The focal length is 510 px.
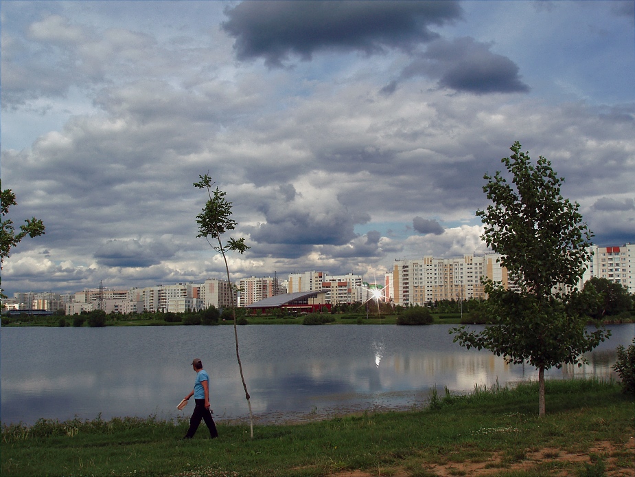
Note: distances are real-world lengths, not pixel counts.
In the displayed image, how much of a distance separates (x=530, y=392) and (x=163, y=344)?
178 ft

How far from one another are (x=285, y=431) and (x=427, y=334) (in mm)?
62825

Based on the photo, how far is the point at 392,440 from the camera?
11180mm

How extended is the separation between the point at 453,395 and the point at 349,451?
45.9ft

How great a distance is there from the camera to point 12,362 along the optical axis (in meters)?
48.5

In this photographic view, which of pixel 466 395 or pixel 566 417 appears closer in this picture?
pixel 566 417

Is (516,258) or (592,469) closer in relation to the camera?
(592,469)

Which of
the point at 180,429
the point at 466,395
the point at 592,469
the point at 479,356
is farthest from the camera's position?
the point at 479,356

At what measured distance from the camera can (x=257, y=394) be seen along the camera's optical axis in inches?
1035

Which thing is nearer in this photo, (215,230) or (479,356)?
(215,230)

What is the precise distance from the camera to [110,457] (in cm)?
1107

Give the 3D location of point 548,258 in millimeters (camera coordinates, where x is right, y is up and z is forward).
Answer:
(5917, -518, 12945)

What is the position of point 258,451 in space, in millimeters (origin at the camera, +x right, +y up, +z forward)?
(-1275, -4603, 10930)

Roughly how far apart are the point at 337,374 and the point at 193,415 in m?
21.0

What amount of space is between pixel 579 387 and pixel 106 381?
27.8 m

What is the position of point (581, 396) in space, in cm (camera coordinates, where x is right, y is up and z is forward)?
(849, -508, 1625)

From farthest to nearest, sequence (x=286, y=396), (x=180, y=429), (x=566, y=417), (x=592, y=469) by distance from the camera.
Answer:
(x=286, y=396), (x=180, y=429), (x=566, y=417), (x=592, y=469)

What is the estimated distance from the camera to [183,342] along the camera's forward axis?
6844 cm

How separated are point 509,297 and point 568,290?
2.31 metres

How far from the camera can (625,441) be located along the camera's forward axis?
9648 mm

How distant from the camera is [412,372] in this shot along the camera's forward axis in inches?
1323

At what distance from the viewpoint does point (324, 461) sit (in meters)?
9.39

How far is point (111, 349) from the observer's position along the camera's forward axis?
6041 centimetres
